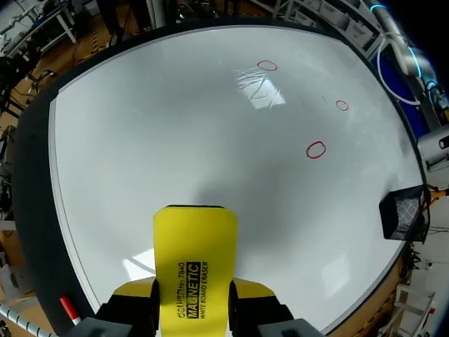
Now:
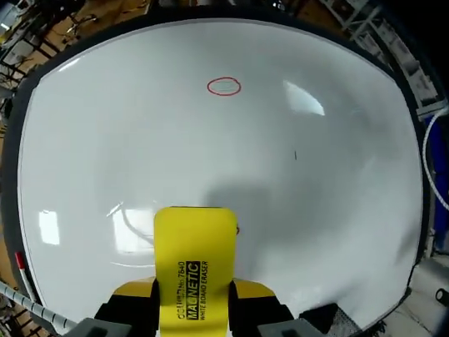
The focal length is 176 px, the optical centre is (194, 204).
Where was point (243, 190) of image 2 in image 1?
[314, 121]
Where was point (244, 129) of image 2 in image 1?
[294, 87]
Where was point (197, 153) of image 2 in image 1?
[279, 103]
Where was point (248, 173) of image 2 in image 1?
[310, 111]
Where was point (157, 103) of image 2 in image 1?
[231, 76]
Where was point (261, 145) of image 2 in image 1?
[306, 95]
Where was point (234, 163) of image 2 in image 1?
[301, 106]
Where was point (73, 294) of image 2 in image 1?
hidden
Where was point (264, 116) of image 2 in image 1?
[298, 79]
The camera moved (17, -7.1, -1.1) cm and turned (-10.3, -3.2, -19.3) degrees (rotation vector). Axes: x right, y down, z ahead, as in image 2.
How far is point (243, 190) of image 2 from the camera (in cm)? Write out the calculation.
Same point in image 1: (314, 121)
Lens distortion: too large to triangulate
Depth ≈ 17.1 cm
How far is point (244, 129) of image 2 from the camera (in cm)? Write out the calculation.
Same point in image 1: (294, 87)
Lens distortion: too large to triangulate
Depth ≈ 16.6 cm
